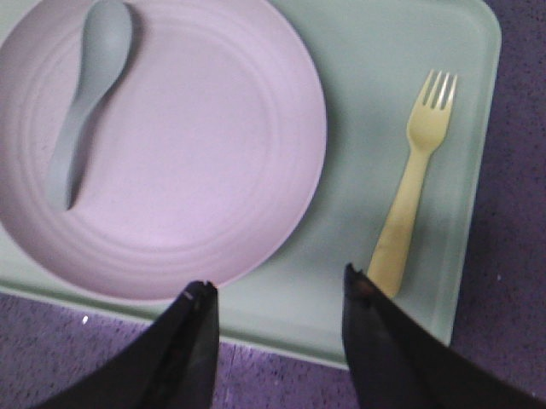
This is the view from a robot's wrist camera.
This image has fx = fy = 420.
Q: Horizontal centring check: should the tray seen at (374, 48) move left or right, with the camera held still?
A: left
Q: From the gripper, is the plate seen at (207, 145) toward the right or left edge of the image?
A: left
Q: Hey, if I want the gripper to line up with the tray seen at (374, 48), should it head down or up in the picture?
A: up
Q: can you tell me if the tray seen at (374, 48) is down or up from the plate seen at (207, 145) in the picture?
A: up
